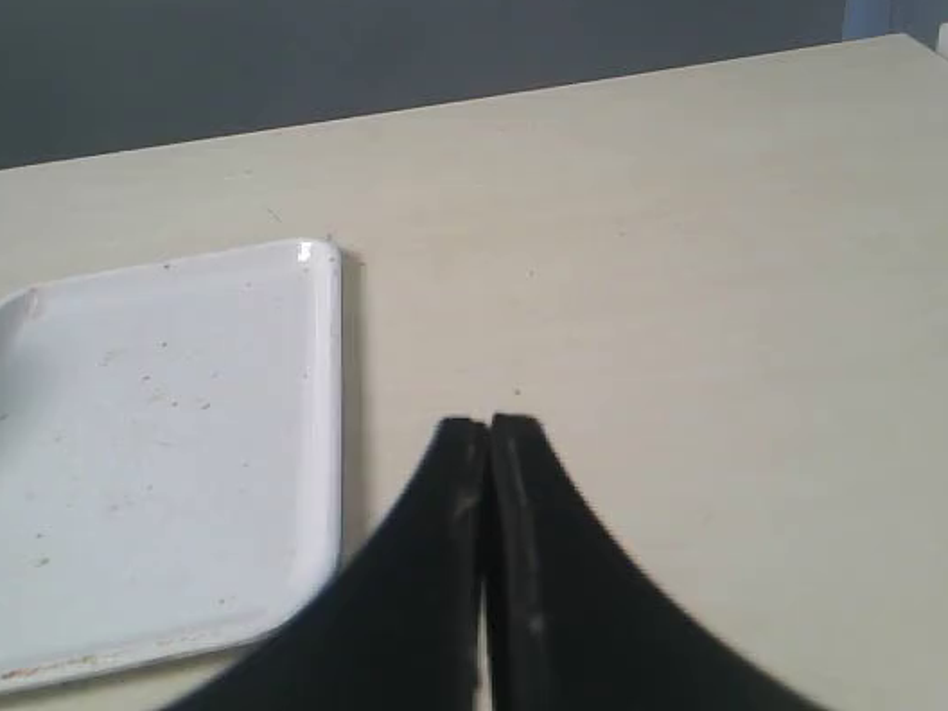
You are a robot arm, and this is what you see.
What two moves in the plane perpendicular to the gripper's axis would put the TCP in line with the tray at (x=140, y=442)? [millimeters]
It's 154 millimeters to the left and 150 millimeters down in the gripper's frame.
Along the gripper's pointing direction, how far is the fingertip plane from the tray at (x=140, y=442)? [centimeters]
24.1 centimeters from the fingertips.
